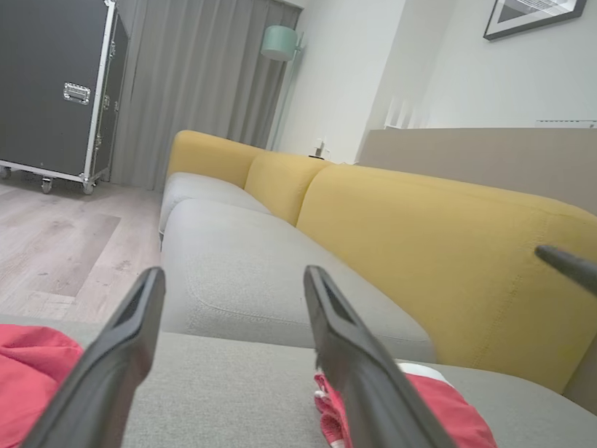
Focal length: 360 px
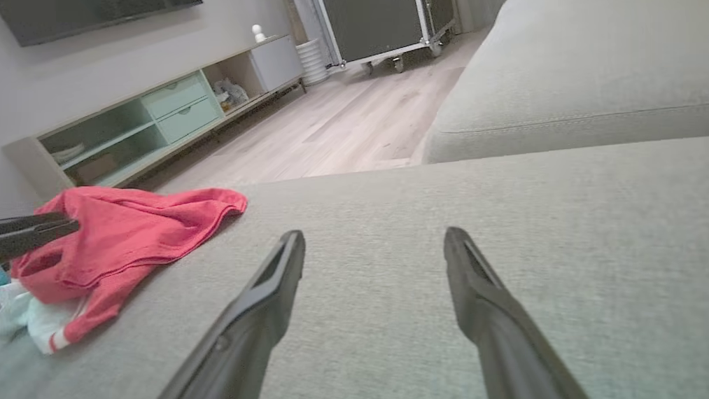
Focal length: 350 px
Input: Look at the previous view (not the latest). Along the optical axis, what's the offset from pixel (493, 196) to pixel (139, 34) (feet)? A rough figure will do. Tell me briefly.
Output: About 7 feet further away.
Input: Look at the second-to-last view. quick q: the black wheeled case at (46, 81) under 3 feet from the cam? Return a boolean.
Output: false
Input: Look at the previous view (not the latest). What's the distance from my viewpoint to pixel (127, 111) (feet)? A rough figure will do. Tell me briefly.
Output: 10 feet.
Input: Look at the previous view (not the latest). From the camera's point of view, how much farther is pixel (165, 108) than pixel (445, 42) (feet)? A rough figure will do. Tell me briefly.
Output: Pixel (165, 108) is 4 feet farther back.
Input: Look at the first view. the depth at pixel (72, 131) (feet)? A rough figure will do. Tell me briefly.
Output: Maybe 7 feet.
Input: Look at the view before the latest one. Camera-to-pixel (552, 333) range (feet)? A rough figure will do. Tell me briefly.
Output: 3 feet from the camera.
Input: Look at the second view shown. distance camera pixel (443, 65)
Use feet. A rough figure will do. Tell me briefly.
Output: Close to 7 feet.
